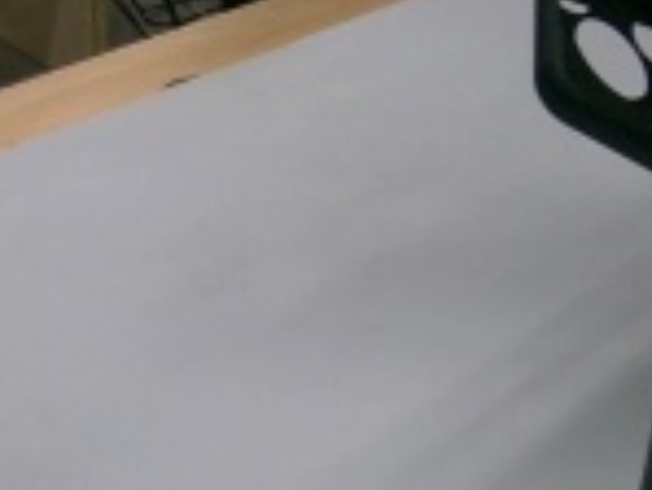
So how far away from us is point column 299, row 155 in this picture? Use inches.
Approximately 20.0 in

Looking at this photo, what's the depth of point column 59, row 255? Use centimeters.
Approximately 41.5 cm

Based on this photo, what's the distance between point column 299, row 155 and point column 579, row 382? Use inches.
Approximately 7.4 in

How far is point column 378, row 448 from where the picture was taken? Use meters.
Approximately 0.348 m

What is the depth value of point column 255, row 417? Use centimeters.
Approximately 35.2 cm

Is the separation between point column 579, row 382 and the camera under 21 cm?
No

